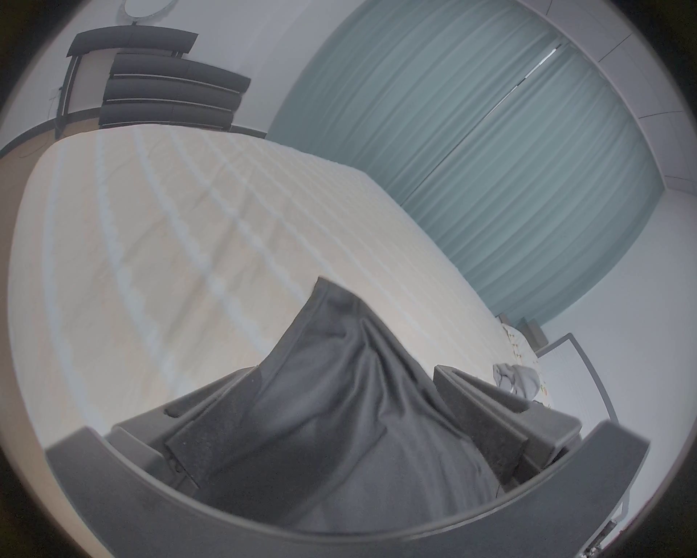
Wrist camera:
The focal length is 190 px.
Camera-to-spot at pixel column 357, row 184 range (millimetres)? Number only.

801

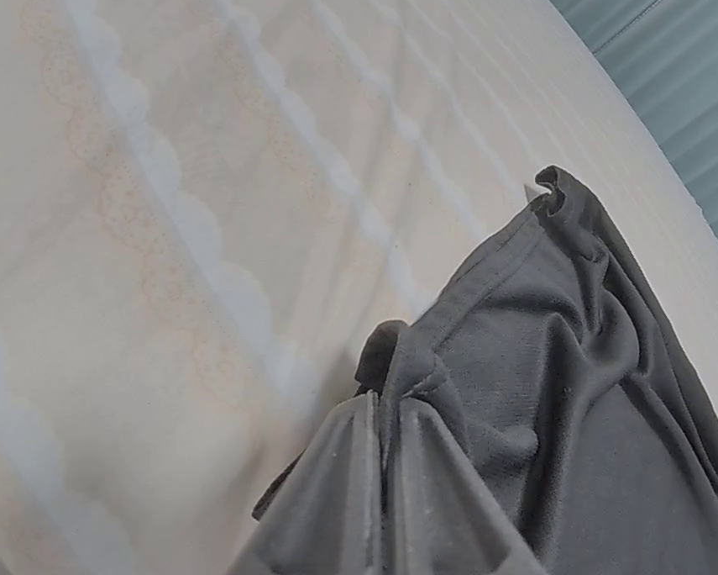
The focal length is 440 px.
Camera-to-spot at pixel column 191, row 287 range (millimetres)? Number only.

136

